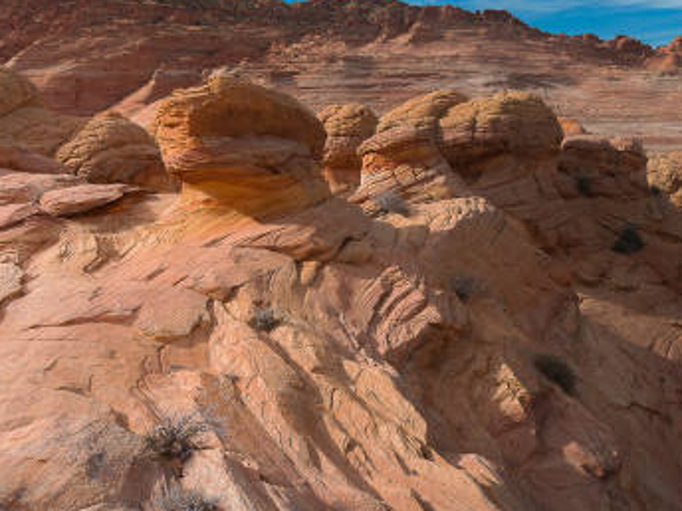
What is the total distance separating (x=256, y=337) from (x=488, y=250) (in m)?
5.83

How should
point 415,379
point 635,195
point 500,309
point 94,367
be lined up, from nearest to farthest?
point 94,367 → point 415,379 → point 500,309 → point 635,195

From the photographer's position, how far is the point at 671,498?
9.02 metres

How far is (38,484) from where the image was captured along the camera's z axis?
355 centimetres

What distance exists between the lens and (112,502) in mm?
3601

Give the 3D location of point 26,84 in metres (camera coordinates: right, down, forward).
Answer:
(-12.53, -6.80, 22.85)

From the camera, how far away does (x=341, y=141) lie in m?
17.2

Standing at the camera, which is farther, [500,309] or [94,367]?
[500,309]

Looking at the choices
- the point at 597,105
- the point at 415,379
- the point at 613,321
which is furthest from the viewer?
the point at 597,105

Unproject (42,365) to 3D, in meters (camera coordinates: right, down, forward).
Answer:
(-3.02, 1.12, 5.64)

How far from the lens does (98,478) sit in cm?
375

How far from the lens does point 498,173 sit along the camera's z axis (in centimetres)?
1517

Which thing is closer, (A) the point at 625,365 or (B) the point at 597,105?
(A) the point at 625,365

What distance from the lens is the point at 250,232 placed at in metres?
8.77

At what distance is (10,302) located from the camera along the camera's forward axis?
7.26 metres

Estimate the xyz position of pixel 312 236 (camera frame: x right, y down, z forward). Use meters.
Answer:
(-0.45, -0.28, 8.82)

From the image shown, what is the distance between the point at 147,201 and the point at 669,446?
11048mm

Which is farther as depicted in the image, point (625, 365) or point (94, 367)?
point (625, 365)

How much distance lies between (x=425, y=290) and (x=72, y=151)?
13.2 m

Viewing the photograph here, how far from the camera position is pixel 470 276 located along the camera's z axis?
33.7 feet

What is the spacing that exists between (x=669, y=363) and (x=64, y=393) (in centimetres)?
1277

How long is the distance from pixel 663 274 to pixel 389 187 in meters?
7.93

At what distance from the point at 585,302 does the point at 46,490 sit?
13.4 m
